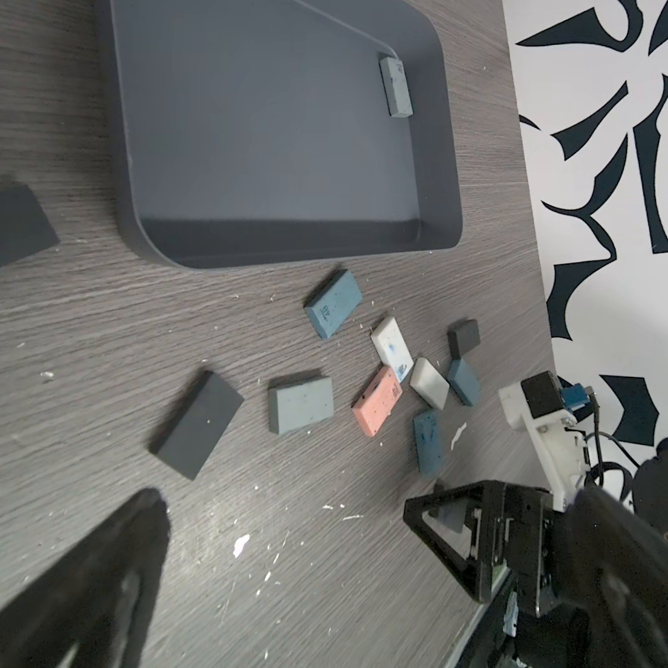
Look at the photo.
[INFO] the white eraser at [428, 382] separation from fingertips: 28.6 centimeters
[INFO] the blue eraser at [335, 301] separation from fingertips: 20.3 centimeters
